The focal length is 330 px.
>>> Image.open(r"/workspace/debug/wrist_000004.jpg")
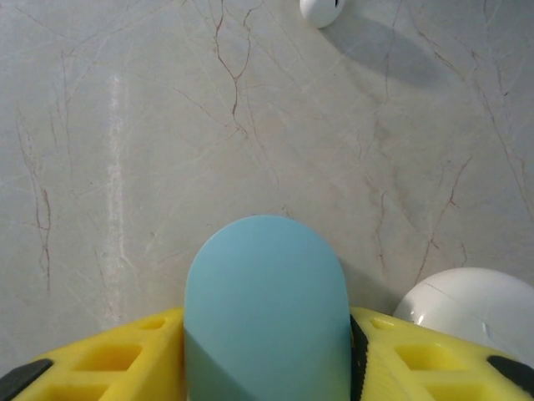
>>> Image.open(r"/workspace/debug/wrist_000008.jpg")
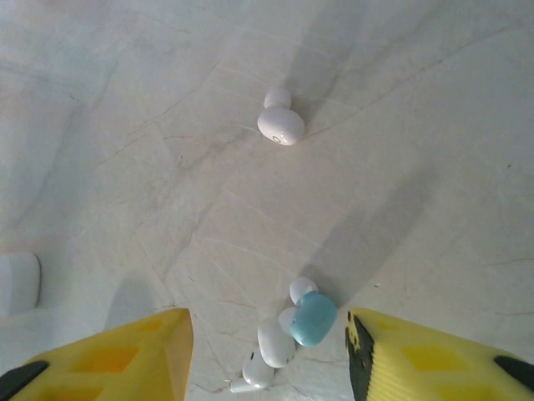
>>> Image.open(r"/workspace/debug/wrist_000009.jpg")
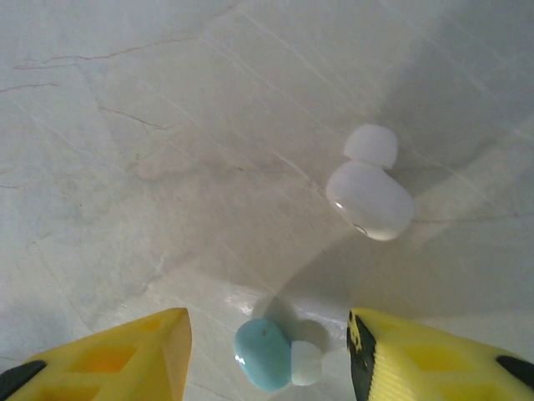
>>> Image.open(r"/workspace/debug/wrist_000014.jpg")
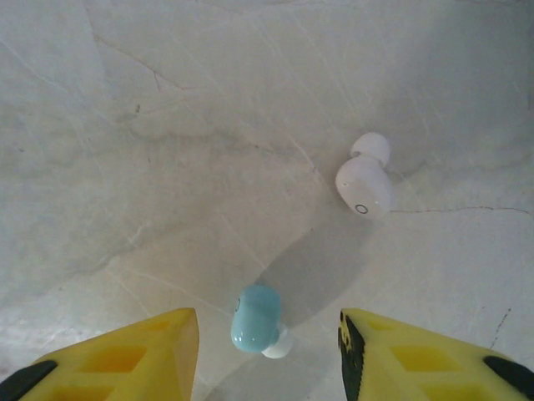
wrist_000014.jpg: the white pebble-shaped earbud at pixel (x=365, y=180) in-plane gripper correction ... 1.2 inches right and 1.3 inches up.
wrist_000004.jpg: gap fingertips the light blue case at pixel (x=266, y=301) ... 0.7 inches.
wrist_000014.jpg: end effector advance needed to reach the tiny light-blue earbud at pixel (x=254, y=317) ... 0.3 inches.
